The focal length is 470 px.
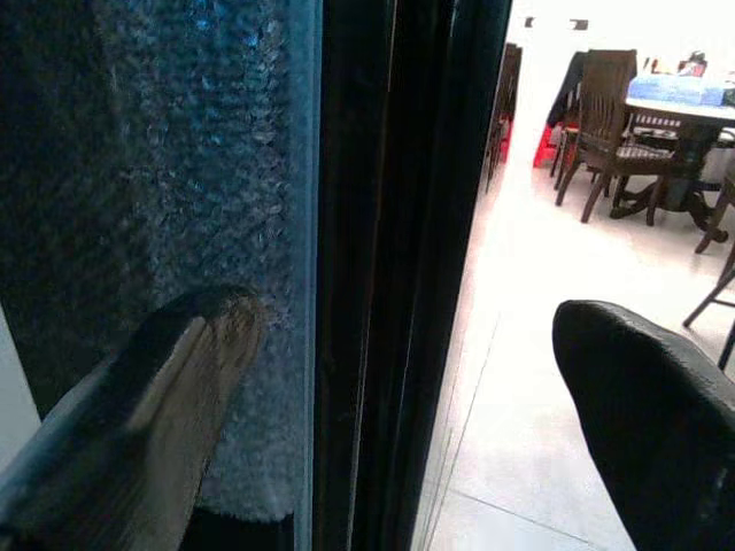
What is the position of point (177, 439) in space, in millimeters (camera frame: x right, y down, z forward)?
(-26, 23, 64)

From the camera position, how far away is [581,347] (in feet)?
0.303

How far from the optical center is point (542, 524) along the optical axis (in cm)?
88.6

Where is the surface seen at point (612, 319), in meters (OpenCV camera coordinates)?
(0.045, 0.009, 0.084)

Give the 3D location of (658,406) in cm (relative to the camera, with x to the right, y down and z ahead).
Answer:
(4.4, 2.0, 6.9)

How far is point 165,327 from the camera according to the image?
7.0 cm

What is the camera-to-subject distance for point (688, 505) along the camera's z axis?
0.205 feet

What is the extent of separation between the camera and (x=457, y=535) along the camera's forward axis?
2.861 feet

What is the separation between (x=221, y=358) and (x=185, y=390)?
0.013 m

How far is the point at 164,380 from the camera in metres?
0.062

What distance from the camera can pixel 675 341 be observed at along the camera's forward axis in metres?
0.073

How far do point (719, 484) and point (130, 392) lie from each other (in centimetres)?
7.5

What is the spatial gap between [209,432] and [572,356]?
7.2 centimetres

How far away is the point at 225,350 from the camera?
0.080m

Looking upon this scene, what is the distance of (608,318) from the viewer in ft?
0.280
